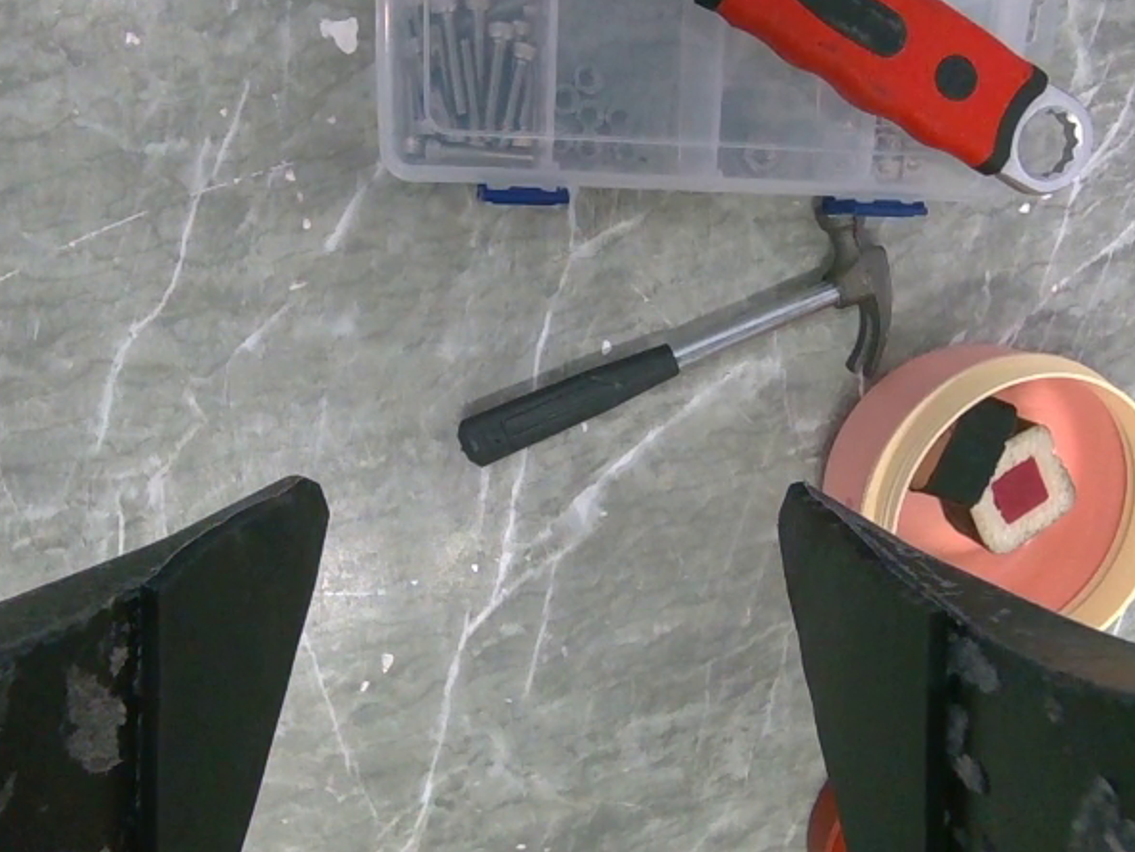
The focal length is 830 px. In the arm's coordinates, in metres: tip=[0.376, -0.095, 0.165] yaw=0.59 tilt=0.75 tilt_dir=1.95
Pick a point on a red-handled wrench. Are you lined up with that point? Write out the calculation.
Red-handled wrench: at (852, 23)
Where the gripper would land if lowered vertically: (482, 380)
Offset right in the image ≈ 0.099 m
Offset up in the image ≈ 0.110 m
Image right, in the arm's axes = (cos(yaw), sin(yaw)) = (cos(0.59), sin(0.59)) = (0.831, 0.556)
Image up, in the arm's axes = (-sin(yaw), cos(yaw)) = (-0.556, 0.831)
Move = offset right × image right + offset up × image up = 0.099 × (0.831, 0.556) + 0.110 × (-0.556, 0.831) = (0.021, 0.146) m
Goal = tip + move = (0.376, -0.095) + (0.021, 0.146) = (0.397, 0.051) m
Distance to move = √(0.021² + 0.146²) = 0.148 m
Lined up (within 0.02 m)? 0.148 ≥ 0.02, so no
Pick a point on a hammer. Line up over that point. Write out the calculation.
Hammer: at (570, 402)
Where the gripper would land if lowered vertically: (482, 380)
Offset right in the image ≈ 0.029 m
Offset up in the image ≈ -0.006 m
Image right, in the arm's axes = (cos(yaw), sin(yaw)) = (cos(0.59), sin(0.59)) = (0.831, 0.556)
Image up, in the arm's axes = (-sin(yaw), cos(yaw)) = (-0.556, 0.831)
Move = offset right × image right + offset up × image up = 0.029 × (0.831, 0.556) + (-0.006) × (-0.556, 0.831) = (0.027, 0.011) m
Goal = tip + move = (0.376, -0.095) + (0.027, 0.011) = (0.403, -0.084) m
Distance to move = √(0.027² + 0.011²) = 0.029 m
Lined up before moving (within 0.02 m)? 0.029 ≥ 0.02, so no
